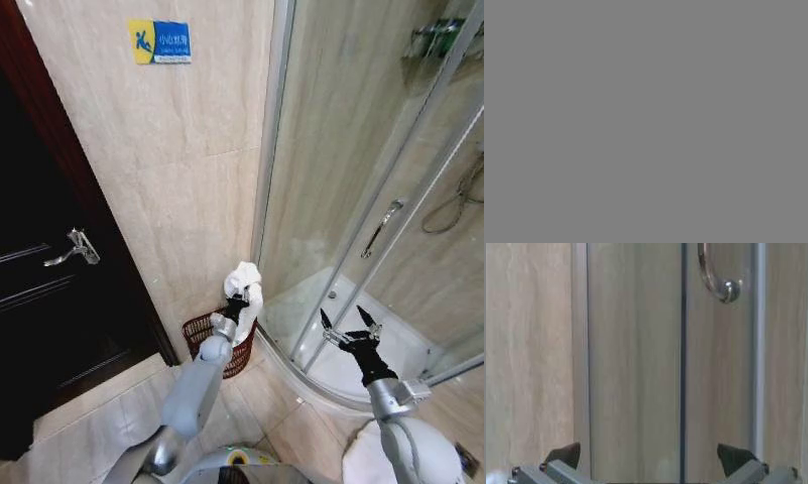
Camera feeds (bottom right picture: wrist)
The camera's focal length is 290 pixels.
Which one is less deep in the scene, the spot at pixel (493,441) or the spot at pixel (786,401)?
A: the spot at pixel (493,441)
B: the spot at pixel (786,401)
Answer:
A
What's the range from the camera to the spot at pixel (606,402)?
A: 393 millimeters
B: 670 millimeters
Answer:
B
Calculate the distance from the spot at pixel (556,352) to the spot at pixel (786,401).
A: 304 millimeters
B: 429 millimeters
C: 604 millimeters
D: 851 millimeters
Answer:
D
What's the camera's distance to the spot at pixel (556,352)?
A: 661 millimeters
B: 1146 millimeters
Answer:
A
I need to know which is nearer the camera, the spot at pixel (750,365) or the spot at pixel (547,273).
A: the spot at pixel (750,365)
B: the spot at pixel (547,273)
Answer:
A
